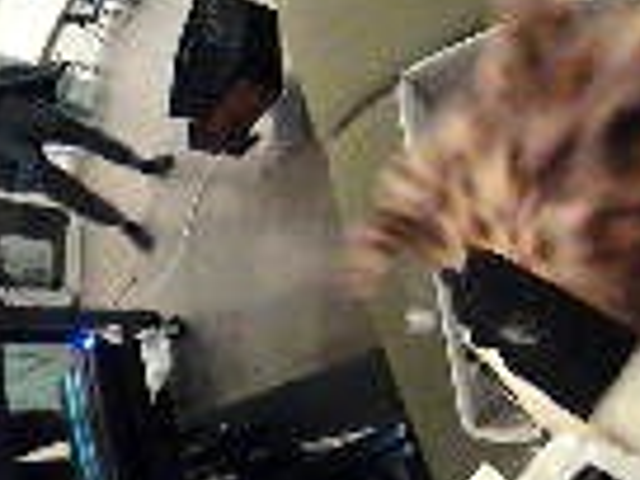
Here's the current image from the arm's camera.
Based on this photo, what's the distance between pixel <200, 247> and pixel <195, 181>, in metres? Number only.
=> 0.364
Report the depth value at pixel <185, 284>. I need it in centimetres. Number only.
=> 168.4
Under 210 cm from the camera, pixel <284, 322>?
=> yes
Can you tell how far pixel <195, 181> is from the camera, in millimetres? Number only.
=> 1789
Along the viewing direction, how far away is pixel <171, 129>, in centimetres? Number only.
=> 212.4
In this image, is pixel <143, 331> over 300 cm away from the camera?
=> no
